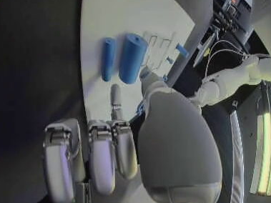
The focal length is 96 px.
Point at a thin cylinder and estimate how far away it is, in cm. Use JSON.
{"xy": [109, 58], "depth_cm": 10.8}
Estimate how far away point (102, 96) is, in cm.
17.3
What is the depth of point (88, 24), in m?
0.076
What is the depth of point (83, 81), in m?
0.118
